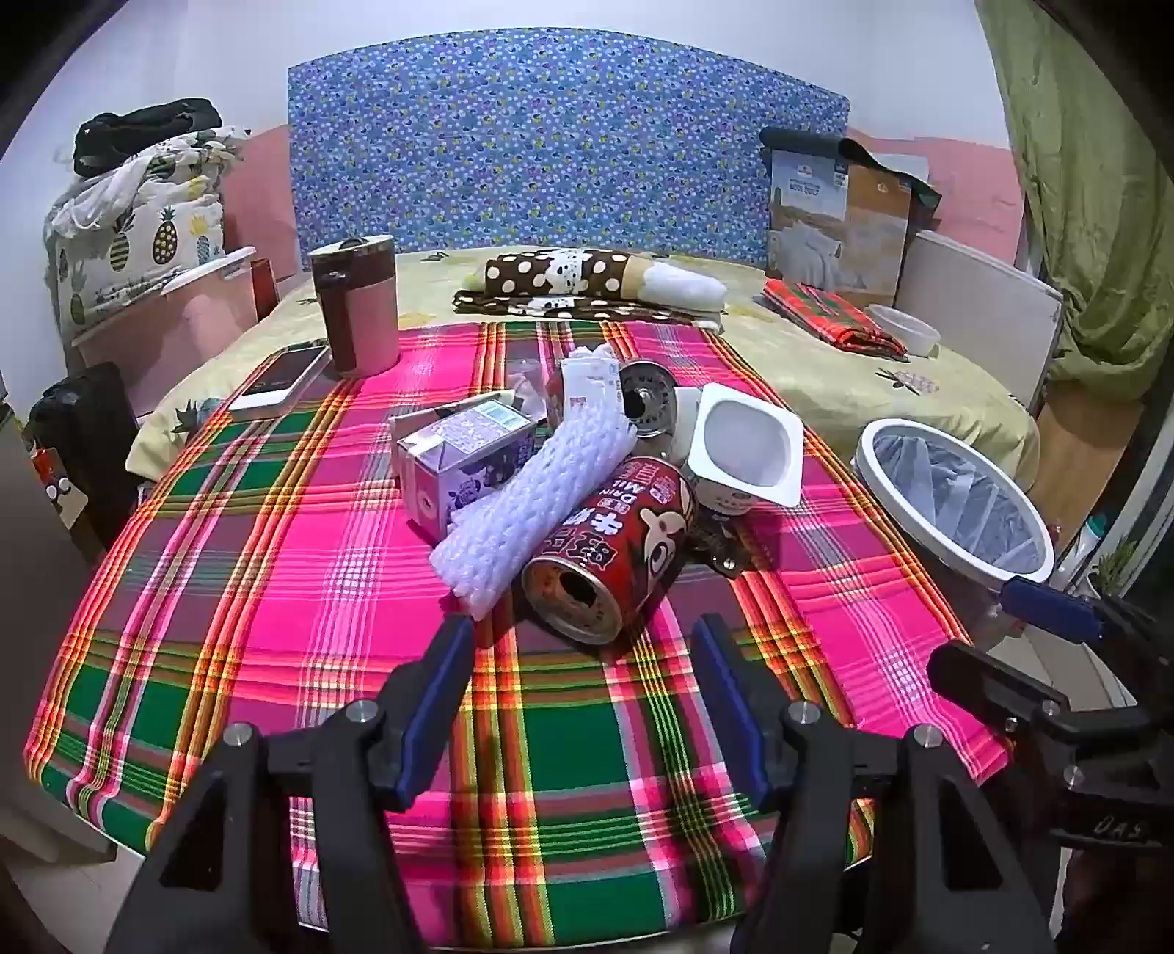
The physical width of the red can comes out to 10 cm.
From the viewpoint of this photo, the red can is 18 cm away.
